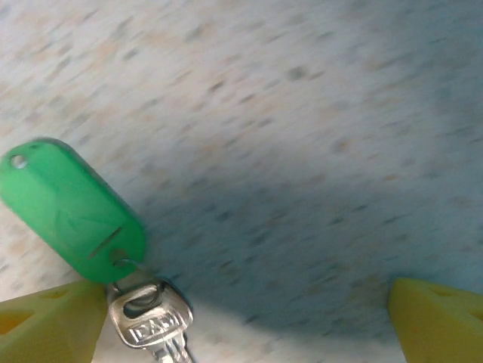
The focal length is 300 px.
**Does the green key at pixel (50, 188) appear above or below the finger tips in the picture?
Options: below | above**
above

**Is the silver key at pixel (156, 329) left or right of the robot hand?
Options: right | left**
left

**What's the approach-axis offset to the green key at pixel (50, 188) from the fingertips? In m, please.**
0.010 m

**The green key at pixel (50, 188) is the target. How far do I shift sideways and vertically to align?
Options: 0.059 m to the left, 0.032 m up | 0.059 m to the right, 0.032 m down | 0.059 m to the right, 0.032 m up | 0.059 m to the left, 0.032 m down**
0.059 m to the left, 0.032 m up

